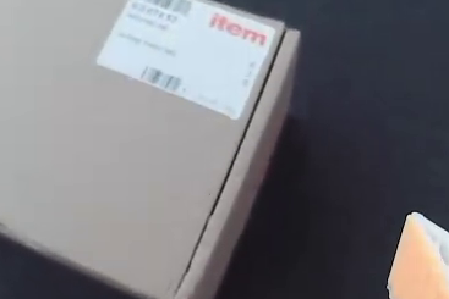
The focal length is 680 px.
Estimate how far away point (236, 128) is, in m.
0.28
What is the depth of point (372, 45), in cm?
37.5
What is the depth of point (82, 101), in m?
0.29
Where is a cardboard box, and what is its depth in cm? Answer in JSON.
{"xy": [47, 143], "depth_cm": 28.7}
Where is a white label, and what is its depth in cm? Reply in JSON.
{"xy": [189, 51], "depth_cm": 28.9}
